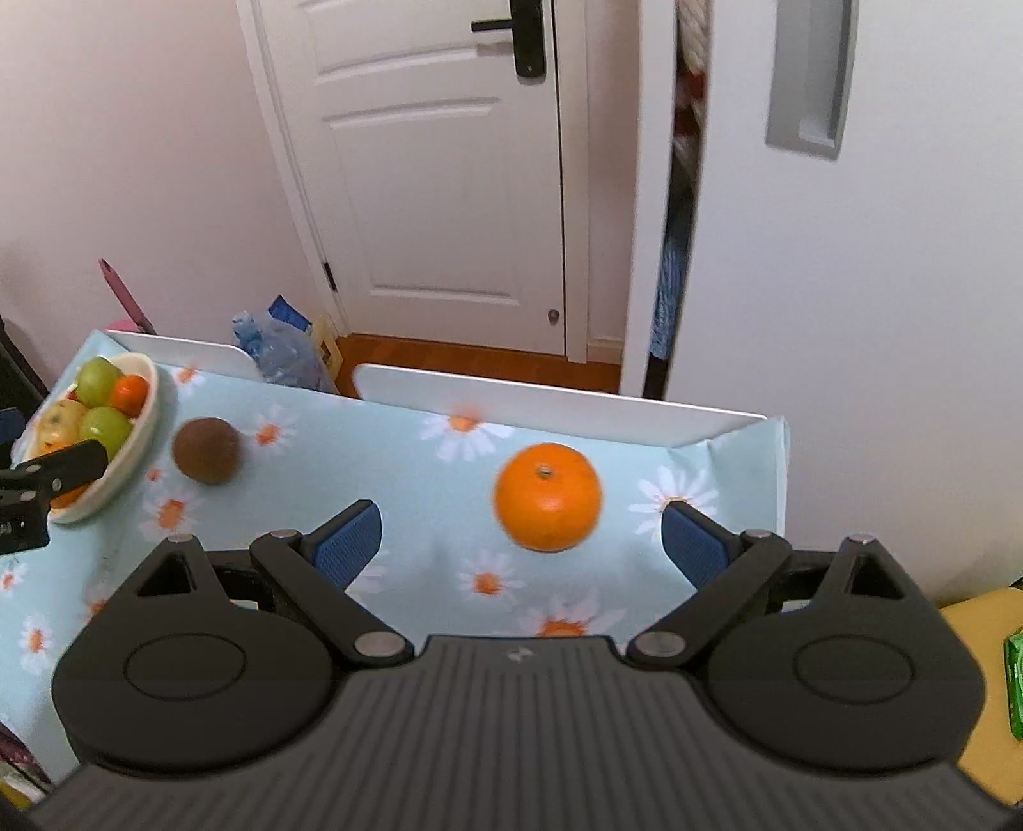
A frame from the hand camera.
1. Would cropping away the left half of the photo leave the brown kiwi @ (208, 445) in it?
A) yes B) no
B
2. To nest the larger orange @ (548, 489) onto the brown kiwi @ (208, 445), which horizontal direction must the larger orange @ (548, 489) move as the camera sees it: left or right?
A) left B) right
A
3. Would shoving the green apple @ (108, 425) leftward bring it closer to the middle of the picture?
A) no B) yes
A
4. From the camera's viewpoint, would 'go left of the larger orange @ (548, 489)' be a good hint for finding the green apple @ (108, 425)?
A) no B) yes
B
